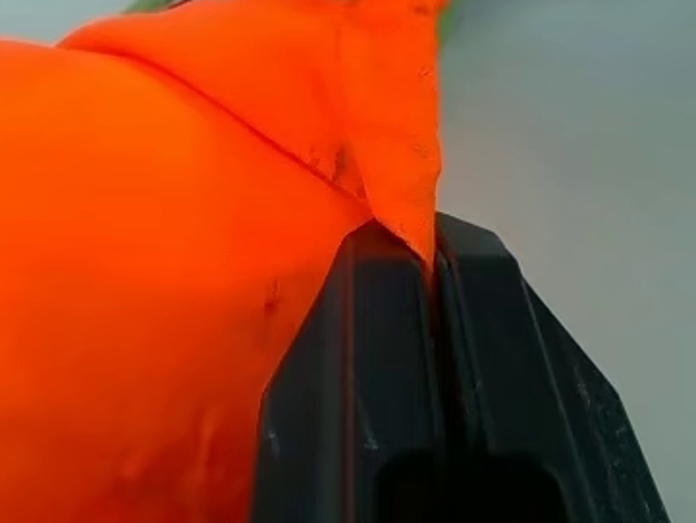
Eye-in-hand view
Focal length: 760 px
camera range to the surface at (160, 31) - 12.6cm.
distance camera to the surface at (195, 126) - 11.8cm.
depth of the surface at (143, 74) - 12.4cm.
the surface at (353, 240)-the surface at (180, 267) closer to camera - The surface at (353, 240).
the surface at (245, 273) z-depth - 10.5cm.
